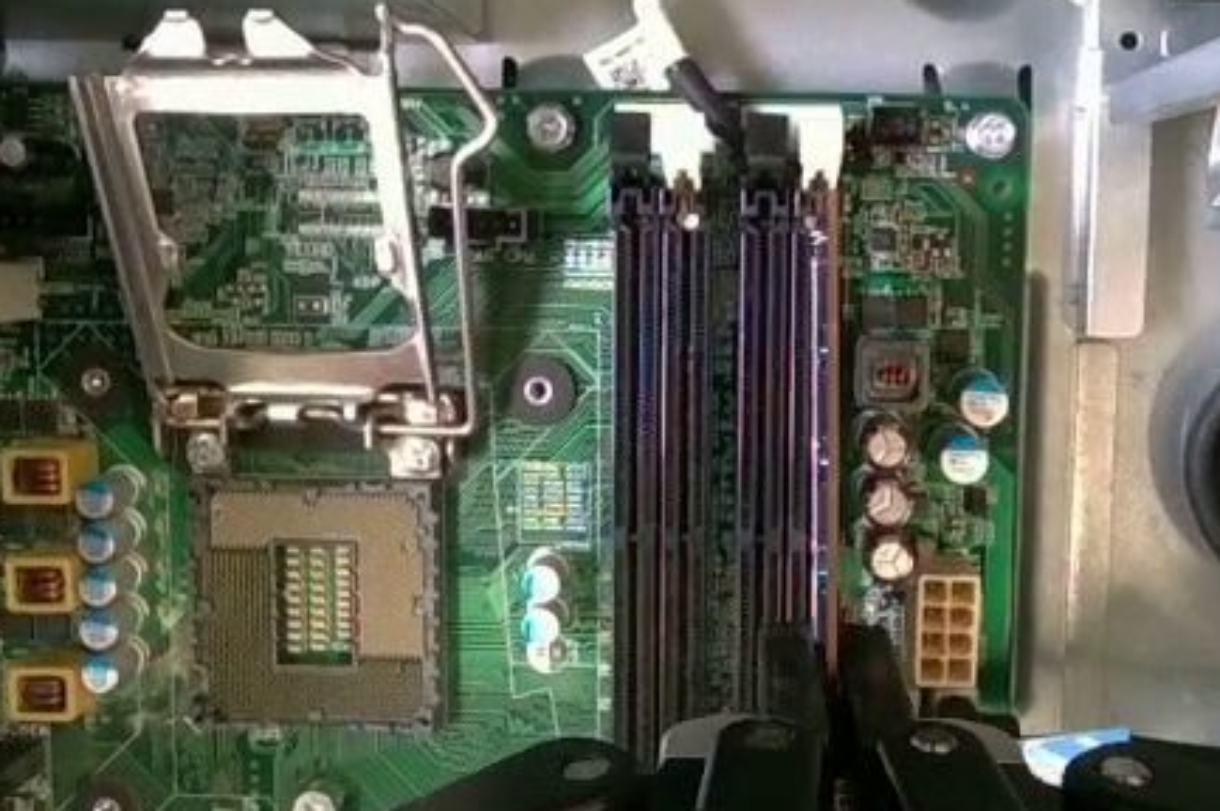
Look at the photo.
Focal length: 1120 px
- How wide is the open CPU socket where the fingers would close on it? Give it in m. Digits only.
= 0.040
